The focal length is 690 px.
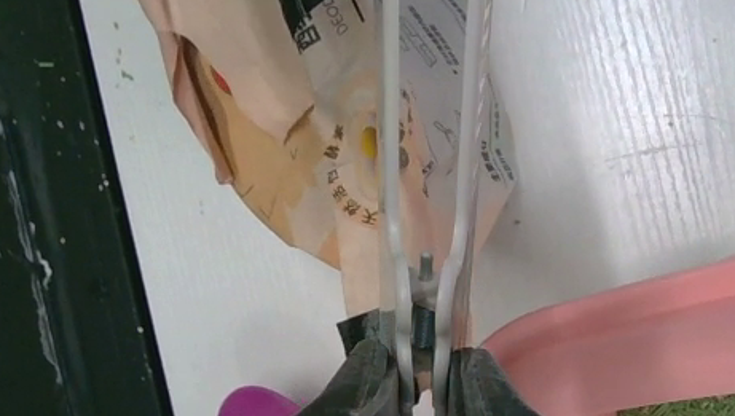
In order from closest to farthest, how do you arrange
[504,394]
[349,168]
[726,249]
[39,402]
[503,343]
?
[504,394] < [349,168] < [503,343] < [726,249] < [39,402]

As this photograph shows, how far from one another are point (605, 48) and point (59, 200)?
1.050ft

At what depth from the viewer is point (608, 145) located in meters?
0.32

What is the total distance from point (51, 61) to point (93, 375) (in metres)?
0.19

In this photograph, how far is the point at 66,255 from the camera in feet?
1.40

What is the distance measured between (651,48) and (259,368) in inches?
10.39

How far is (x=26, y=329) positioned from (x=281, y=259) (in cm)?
17.6

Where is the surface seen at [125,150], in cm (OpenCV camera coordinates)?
(-13.8, -3.2, 41.5)

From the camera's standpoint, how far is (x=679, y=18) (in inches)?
12.34

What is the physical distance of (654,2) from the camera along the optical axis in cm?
31.7

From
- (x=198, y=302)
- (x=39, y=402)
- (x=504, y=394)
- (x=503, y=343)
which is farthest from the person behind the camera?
(x=39, y=402)

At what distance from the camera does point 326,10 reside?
0.22 metres

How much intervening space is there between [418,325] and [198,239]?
0.28 metres

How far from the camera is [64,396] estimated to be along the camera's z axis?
1.403 ft

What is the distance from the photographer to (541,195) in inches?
13.18

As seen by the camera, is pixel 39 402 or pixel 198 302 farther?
pixel 39 402

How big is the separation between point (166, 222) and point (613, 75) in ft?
0.84

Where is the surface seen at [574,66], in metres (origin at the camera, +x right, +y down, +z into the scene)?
(0.100, -0.068, 0.329)

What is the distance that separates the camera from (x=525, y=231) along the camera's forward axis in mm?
337

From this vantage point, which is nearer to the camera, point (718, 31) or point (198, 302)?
point (718, 31)

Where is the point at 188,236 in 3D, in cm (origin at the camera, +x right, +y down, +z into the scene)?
(-10.0, 1.7, 40.1)

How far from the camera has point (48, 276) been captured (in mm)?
431

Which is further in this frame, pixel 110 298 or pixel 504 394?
pixel 110 298
